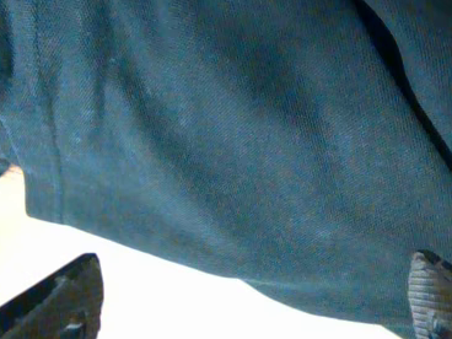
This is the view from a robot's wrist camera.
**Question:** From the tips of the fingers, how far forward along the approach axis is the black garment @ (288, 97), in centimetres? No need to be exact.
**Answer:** 6

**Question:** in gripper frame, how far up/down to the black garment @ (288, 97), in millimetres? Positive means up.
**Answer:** 26

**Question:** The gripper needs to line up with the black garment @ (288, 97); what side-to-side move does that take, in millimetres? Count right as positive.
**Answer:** 12

